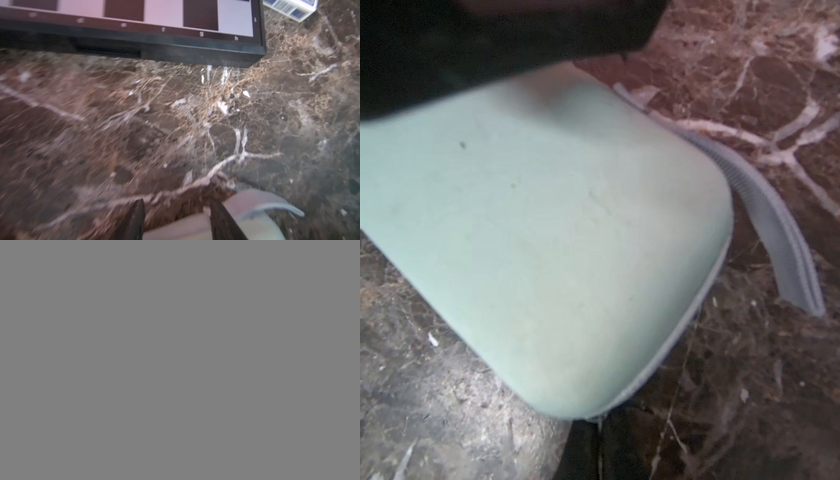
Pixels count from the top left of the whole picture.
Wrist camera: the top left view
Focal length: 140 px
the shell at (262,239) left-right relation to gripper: Right
